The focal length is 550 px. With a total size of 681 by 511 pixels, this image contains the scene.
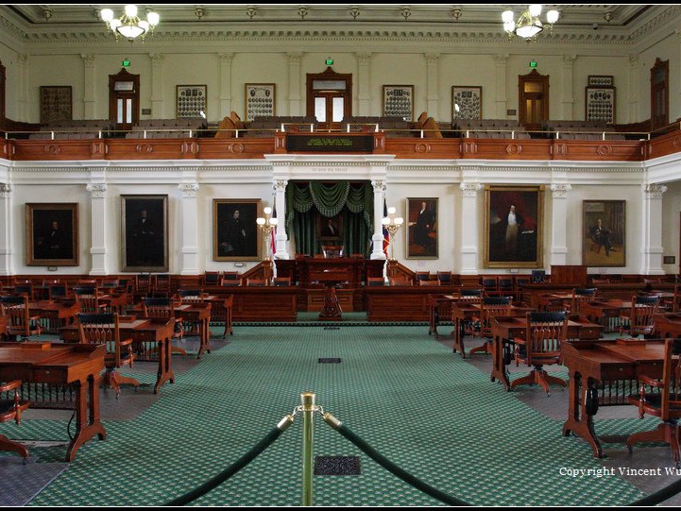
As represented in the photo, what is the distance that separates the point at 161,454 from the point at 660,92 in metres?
23.2

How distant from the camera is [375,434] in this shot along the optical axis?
533 centimetres

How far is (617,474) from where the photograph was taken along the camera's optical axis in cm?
438

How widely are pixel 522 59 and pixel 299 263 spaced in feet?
45.2

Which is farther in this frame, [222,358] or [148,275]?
[148,275]

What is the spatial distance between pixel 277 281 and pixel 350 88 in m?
11.4

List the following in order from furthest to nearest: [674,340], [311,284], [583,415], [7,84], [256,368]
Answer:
[7,84] → [311,284] → [256,368] → [583,415] → [674,340]

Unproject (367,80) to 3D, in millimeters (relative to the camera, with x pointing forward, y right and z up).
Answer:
(22548, 1127, 7216)

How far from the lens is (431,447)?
5.00 meters

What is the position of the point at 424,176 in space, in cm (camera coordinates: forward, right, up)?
(1812, 278, 263)

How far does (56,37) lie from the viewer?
877 inches

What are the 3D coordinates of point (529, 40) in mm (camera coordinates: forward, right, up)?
(21709, 7476, 8529)

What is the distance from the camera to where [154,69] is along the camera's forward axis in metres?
22.5

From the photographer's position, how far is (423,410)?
243 inches

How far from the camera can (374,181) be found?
16.9 meters

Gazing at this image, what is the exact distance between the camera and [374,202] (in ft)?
56.3

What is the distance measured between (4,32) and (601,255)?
2374 cm

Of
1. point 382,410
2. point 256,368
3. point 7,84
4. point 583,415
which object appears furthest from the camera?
point 7,84

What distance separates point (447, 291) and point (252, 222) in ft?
24.6

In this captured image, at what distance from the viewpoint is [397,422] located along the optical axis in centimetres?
572

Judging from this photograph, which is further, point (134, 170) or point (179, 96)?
point (179, 96)

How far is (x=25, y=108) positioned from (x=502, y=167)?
19142 mm

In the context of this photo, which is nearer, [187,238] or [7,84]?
[187,238]
